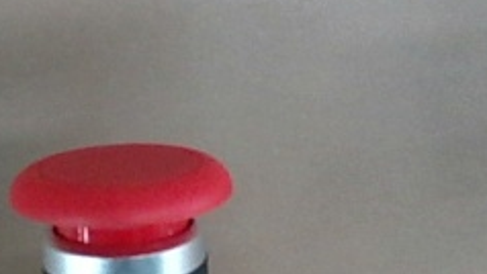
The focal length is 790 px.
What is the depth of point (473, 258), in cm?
26.7
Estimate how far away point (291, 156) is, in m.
0.259
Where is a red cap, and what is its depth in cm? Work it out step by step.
Position in the image: (121, 199)
Edges: (11, 199), (226, 199)
Size in the image = 226 - 11 = 215 px
Physical size ≈ 3.6 cm
Depth = focal length * physical size / size in the image = 790 * 3.6 / 215 = 13.2 cm
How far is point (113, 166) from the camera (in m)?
0.141
